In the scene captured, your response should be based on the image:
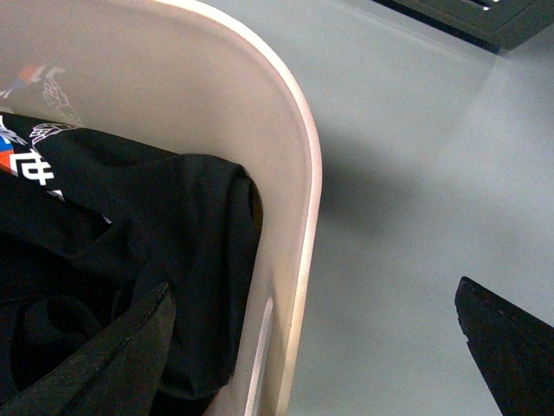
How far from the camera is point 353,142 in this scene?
0.32 metres

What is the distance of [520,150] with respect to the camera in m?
0.34

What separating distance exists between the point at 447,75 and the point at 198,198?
273mm

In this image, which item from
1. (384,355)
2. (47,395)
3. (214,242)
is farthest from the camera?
(384,355)

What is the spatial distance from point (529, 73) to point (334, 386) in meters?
0.36

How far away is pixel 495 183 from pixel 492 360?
0.30 metres

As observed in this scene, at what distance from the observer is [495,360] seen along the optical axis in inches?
3.34

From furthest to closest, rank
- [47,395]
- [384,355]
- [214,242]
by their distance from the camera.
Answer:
[384,355] > [214,242] > [47,395]

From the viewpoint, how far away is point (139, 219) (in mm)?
215

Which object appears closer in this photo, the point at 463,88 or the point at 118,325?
the point at 118,325

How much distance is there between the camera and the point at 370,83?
12.85 inches

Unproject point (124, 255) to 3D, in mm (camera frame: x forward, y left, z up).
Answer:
(254, 113, -32)

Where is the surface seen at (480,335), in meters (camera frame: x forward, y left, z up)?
(0.090, -0.054, -0.032)

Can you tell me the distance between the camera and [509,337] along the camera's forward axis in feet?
0.26

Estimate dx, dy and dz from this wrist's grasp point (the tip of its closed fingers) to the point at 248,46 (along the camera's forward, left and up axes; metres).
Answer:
(0.011, 0.017, 0.076)

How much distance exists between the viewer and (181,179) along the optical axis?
223mm

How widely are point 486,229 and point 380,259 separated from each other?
11.0cm

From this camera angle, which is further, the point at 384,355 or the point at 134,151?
the point at 384,355

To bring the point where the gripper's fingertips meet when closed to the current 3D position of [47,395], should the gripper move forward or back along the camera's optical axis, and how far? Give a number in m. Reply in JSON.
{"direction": "back", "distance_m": 0.038}

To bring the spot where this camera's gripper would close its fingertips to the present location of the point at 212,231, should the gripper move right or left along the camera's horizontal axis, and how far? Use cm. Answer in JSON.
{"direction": "left", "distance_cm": 4.9}

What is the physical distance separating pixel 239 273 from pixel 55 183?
0.15 metres

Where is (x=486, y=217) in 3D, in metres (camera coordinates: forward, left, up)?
(0.330, -0.202, -0.005)

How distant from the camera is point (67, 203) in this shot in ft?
0.82

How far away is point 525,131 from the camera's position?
33.7 cm

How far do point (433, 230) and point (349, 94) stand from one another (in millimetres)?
151

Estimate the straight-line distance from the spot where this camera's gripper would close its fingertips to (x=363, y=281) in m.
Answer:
0.23

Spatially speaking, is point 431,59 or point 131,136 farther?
point 431,59
